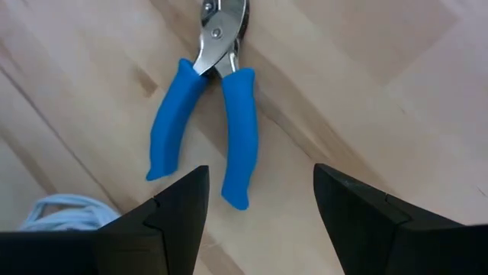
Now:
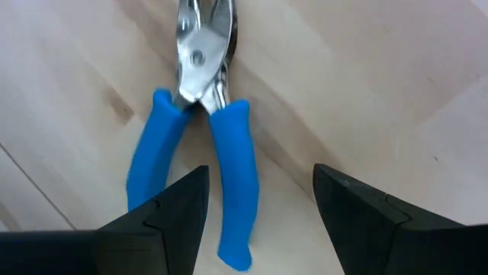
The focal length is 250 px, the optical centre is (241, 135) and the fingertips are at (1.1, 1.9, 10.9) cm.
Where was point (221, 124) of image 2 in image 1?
[231, 86]
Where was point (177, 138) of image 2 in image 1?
[194, 101]
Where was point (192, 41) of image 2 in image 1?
[212, 21]
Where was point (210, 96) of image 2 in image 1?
[223, 63]
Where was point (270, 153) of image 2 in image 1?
[270, 114]
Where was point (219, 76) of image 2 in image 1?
[232, 48]
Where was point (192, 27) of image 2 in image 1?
[213, 11]
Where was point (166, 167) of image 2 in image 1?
[182, 128]
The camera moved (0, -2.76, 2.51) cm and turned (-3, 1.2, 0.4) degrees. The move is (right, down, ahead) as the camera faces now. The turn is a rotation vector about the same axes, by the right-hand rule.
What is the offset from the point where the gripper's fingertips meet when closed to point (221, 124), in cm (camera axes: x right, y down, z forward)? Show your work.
Match in image 1: (231, 86)
Lens distortion: small
With the camera's turn undone = (231, 86) rotated by (3, -1.2, -0.4) degrees = (225, 72)
Parallax in y = 72 - 124 = -52 px
Pixels from centre = 72 - 135 = -63 px
Depth = (focal length * move down - pixels from centre * move ahead) / parallax = (250 * (-2.76) - (-63) * 2.51) / (-52) = (-690 - (-158.13)) / (-52) = -531.87 / (-52) = 10.2 cm
Right of the camera = (x - centre x) * depth / focal length = (221 - 241) * 10.2 / 250 = -0.8 cm
Down from the camera = (y - centre y) * depth / focal length = (124 - 135) * 10.2 / 250 = -0.4 cm
Offset = (right, down, depth) - fingertips = (-0.8, -0.4, 10.2) - (1.1, 1.9, 10.9) = (-1.9, -2.3, -0.7) cm
Between the fingers? no
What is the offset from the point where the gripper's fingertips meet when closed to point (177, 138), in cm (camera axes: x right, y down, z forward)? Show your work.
Match in image 1: (194, 101)
Lens distortion: small
With the camera's turn undone = (194, 101) rotated by (3, -1.2, -0.4) degrees = (188, 88)
Parallax in y = 88 - 138 = -50 px
Pixels from centre = 88 - 135 = -47 px
Depth = (focal length * move down - pixels from centre * move ahead) / parallax = (250 * (-2.76) - (-47) * 2.51) / (-50) = (-690 - (-117.97)) / (-50) = -572.03 / (-50) = 11.4 cm
Right of the camera = (x - centre x) * depth / focal length = (177 - 241) * 11.4 / 250 = -2.9 cm
Down from the camera = (y - centre y) * depth / focal length = (138 - 135) * 11.4 / 250 = 0.1 cm
Offset = (right, down, depth) - fingertips = (-2.9, 0.1, 11.4) - (1.1, 1.9, 10.9) = (-4.0, -1.8, 0.5) cm
Between the fingers? maybe
